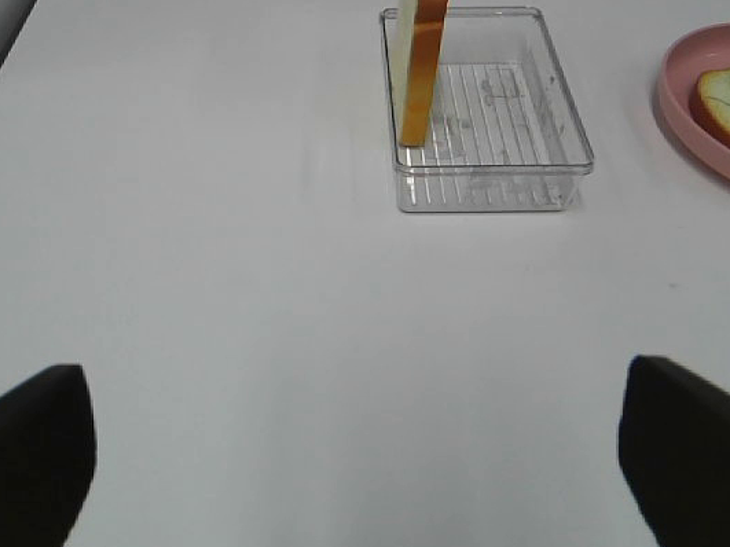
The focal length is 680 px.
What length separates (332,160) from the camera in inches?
20.02

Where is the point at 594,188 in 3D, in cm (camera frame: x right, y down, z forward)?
(16.8, -6.2, 49.8)

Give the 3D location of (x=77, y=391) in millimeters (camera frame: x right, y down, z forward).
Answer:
(-48, 20, 115)

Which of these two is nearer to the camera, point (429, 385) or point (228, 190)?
point (429, 385)

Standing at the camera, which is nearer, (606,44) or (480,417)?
(480,417)

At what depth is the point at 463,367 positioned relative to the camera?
15.93 inches

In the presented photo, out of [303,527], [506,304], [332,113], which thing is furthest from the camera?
[332,113]

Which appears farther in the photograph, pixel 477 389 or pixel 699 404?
pixel 477 389

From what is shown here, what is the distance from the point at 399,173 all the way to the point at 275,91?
0.515 feet

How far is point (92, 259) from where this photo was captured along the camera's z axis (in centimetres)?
44.6

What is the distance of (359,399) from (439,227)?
142mm

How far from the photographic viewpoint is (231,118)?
1.754 ft

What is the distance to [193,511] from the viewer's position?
35.2 cm

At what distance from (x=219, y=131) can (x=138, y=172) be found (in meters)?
0.071

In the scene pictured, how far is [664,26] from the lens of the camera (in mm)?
626

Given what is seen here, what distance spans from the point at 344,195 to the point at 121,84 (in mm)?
225

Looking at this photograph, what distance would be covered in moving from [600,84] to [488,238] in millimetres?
207

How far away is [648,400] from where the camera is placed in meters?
0.113

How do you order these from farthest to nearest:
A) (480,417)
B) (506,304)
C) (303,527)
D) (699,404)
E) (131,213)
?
(131,213), (506,304), (480,417), (303,527), (699,404)

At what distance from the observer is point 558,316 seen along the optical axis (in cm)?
42.9

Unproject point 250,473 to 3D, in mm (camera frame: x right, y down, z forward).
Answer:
(-60, 104, 364)

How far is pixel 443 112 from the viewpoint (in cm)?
54.8

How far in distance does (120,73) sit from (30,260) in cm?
20.2
